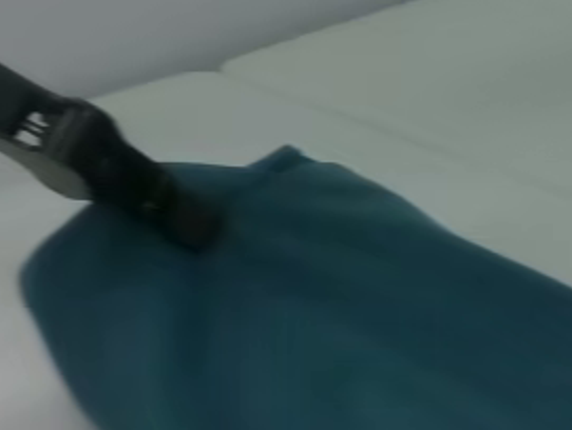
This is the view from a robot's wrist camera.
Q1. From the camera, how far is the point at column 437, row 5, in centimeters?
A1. Roughly 108.1 cm.

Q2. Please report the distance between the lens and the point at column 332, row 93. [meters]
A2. Estimated at 0.898 m.

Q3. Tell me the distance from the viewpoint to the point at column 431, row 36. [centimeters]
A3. 99.7 cm or so.

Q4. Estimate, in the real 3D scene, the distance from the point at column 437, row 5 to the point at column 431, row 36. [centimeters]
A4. roughly 9.4 cm

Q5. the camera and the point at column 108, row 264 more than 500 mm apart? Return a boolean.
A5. True

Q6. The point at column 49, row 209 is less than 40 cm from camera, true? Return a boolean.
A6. False

